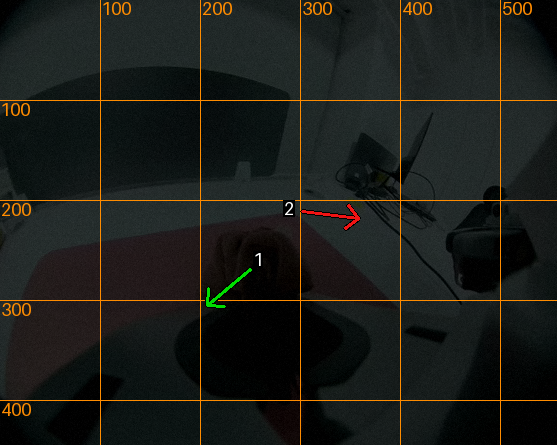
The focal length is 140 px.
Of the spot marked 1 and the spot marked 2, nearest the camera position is the spot marked 1.
